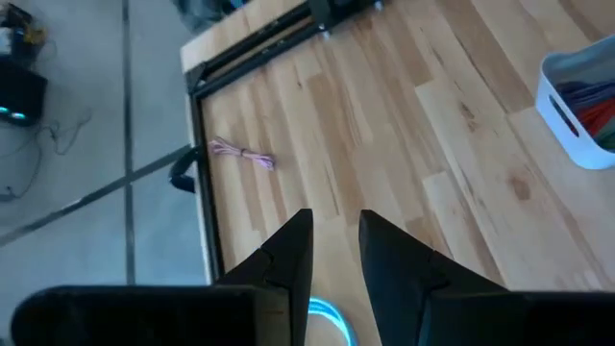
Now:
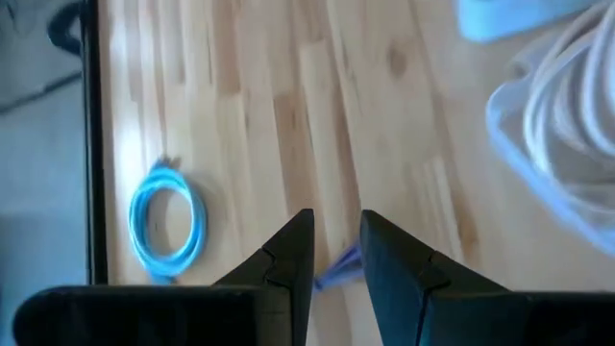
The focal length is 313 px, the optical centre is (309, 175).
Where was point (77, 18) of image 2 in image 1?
[194, 162]
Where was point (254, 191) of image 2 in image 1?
hidden
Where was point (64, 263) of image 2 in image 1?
out of view
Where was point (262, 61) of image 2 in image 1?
[387, 191]
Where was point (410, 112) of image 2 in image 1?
[546, 230]
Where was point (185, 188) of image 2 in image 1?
[337, 316]
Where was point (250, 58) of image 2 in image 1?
[373, 188]
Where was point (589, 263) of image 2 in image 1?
out of view
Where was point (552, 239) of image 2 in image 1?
out of view
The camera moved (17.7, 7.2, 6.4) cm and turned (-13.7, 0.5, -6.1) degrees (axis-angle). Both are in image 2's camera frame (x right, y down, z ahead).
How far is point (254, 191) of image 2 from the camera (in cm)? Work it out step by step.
In image 1: hidden, so can't triangulate
Depth ≈ 38.9 cm
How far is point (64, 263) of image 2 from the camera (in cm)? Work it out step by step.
In image 1: out of view, so can't triangulate
Depth ≈ 50.0 cm
